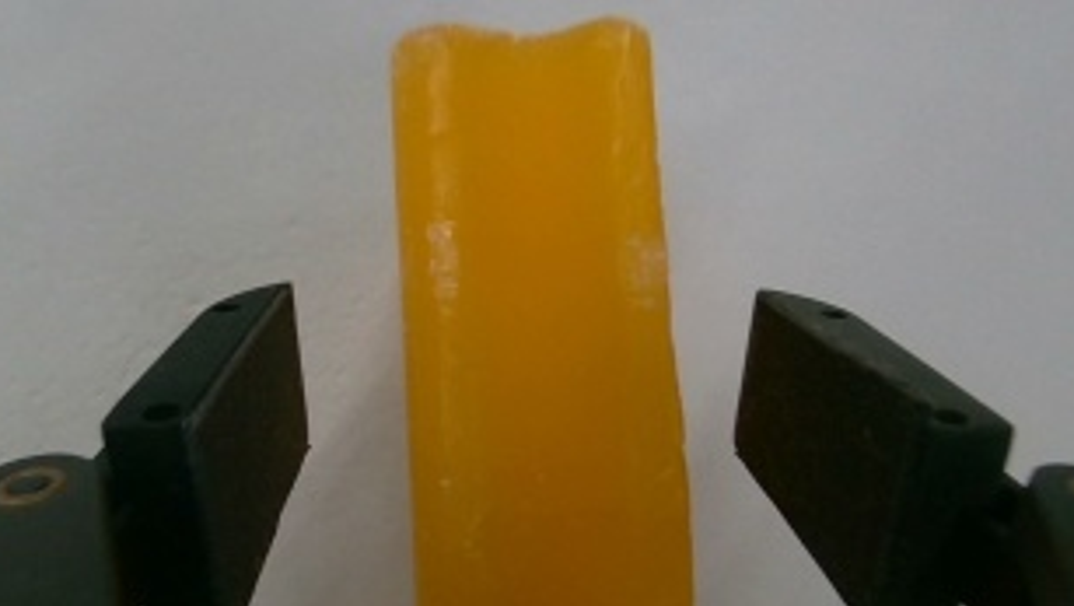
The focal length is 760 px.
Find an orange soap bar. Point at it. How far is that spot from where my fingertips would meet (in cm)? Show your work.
Where the fingertips would meet: pixel (506, 328), depth ≈ 10.8 cm
Orange soap bar: pixel (540, 383), depth ≈ 8.8 cm
Ahead = object depth - fingertip depth = 8.8 - 10.8 = -2.0 cm
Right of the fingertips ≈ 0.3 cm
Down from the fingertips ≈ 0.7 cm
Straight-line distance = √(ahead² + right² + down²) = √((-2.0)² + 0.3² + 0.7²) = 2.1 cm
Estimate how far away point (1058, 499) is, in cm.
6.8
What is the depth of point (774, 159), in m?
0.154
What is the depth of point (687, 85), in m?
0.155
